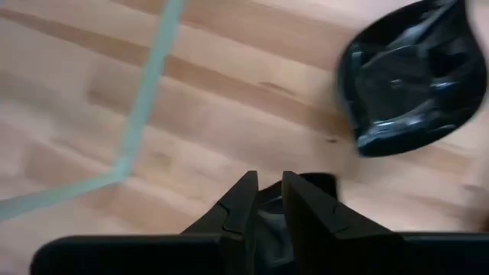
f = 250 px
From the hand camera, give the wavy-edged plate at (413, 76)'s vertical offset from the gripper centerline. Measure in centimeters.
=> 3.6 centimeters up.
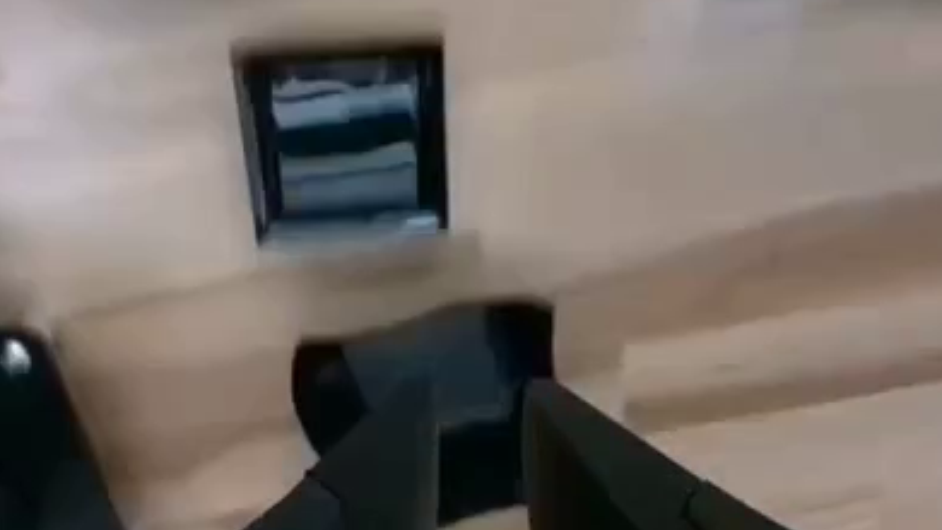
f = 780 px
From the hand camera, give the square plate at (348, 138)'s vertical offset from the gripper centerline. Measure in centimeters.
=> 1.3 centimeters up.
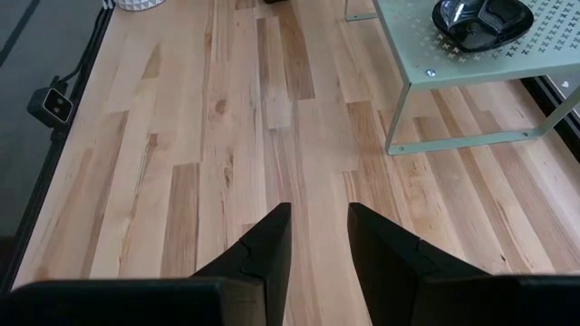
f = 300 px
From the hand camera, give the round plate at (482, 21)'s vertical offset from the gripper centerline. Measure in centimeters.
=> 8.6 centimeters up.
